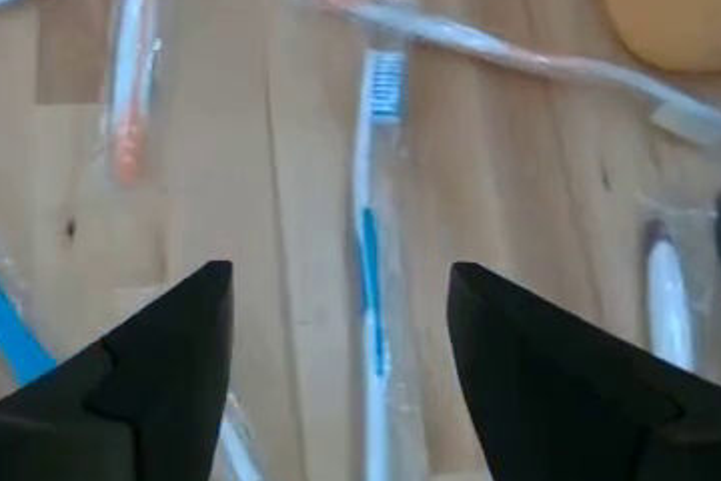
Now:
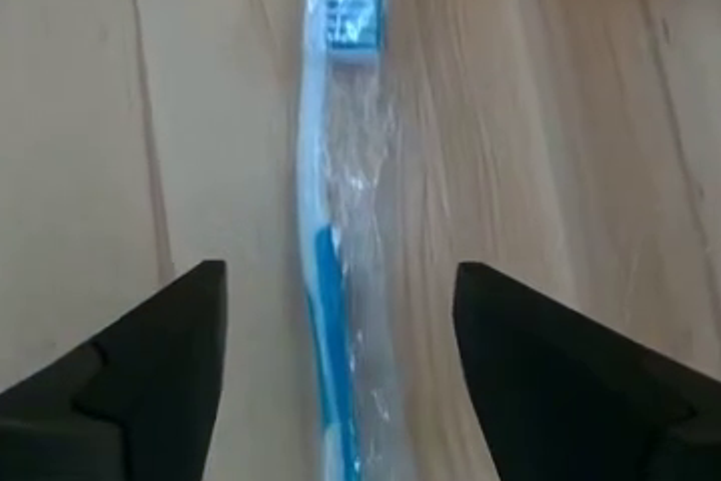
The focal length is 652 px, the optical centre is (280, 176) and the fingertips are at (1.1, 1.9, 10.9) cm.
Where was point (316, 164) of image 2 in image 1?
[364, 174]
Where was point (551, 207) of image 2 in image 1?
[495, 211]
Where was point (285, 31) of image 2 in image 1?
[346, 104]
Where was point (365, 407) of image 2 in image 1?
[387, 300]
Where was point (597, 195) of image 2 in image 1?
[521, 207]
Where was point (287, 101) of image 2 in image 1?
[347, 141]
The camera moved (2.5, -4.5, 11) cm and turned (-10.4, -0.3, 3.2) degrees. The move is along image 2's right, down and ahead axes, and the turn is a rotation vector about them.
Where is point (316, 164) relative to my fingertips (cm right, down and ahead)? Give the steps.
Same point in image 1: (364, 174)
Lens distortion: small
With the camera's turn undone = (364, 174) rotated by (10.4, 0.3, -3.2) degrees = (365, 49)
Disparity in y = 49 - 164 = -115 px
Pixels from centre = 49 - 176 = -127 px
Depth = (focal length · move down - pixels from centre · move ahead) / disparity = (652 · (-4.5) - (-127) · 11) / (-115) = (-2934 - (-1397)) / (-115) = -1537 / (-115) = 13.4 cm
Right of the camera = (x - centre x) · depth / focal length = (316 - 280) · 13.4 / 652 = 0.7 cm
Down from the camera = (y - centre y) · depth / focal length = (164 - 176) · 13.4 / 652 = -0.2 cm
Offset = (right, down, depth) - fingertips = (0.7, -0.2, 13.4) - (1.1, 1.9, 10.9) = (-0.4, -2.1, 2.5) cm
Would the fingertips close on that exact spot? no
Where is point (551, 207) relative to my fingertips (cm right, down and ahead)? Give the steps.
Same point in image 1: (495, 211)
Lens distortion: small
With the camera's turn undone = (495, 211) rotated by (10.4, 0.3, -3.2) degrees = (499, 80)
Disparity in y = 80 - 207 = -127 px
Pixels from centre = 80 - 176 = -96 px
Depth = (focal length · move down - pixels from centre · move ahead) / disparity = (652 · (-4.5) - (-96) · 11) / (-127) = (-2934 - (-1056)) / (-127) = -1878 / (-127) = 14.8 cm
Right of the camera = (x - centre x) · depth / focal length = (551 - 280) · 14.8 / 652 = 6.2 cm
Down from the camera = (y - centre y) · depth / focal length = (207 - 176) · 14.8 / 652 = 0.7 cm
Offset = (right, down, depth) - fingertips = (6.2, 0.7, 14.8) - (1.1, 1.9, 10.9) = (5.1, -1.2, 3.9) cm
Would the fingertips close on that exact spot? no
